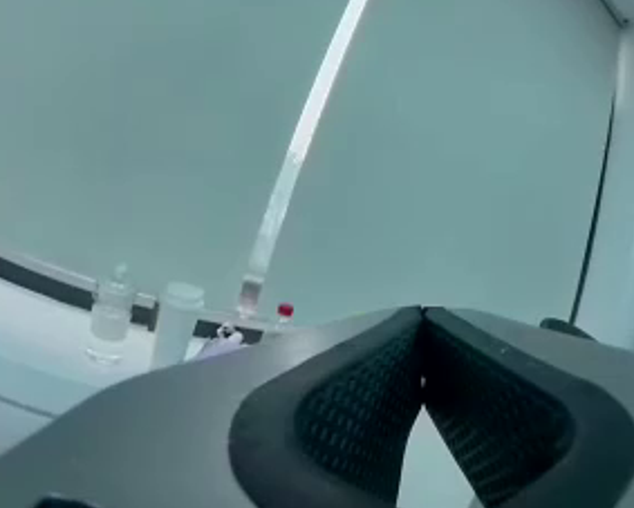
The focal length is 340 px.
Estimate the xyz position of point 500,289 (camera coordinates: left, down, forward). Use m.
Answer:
(-0.754, 0.188, 1.325)

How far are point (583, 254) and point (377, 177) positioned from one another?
144.4 cm

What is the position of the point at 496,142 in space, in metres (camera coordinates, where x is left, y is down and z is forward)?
(-0.690, -0.415, 1.137)

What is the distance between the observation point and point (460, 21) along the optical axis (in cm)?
94.8

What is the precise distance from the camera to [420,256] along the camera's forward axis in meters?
1.129

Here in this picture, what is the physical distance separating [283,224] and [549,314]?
4.749ft

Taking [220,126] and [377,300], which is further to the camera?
[377,300]

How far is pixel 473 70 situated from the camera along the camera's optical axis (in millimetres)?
1020

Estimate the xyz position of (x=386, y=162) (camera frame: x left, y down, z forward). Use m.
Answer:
(-0.206, -0.276, 0.997)

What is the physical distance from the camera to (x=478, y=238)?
120.8 cm

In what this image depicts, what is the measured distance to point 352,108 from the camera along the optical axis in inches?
36.09

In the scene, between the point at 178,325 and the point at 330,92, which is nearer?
the point at 178,325

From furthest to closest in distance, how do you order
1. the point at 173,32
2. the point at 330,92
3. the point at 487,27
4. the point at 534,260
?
the point at 534,260
the point at 487,27
the point at 330,92
the point at 173,32

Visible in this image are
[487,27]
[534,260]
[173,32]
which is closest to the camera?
[173,32]

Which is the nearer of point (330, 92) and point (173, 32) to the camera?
point (173, 32)

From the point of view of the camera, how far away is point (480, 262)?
1246 millimetres

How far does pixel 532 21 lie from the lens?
1.060 m

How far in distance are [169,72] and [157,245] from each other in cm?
41.4

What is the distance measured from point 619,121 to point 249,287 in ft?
7.401

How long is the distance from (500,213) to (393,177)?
0.547 m

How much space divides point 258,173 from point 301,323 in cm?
44.6

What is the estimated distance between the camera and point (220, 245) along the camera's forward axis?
0.907 metres

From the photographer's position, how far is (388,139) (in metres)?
0.981
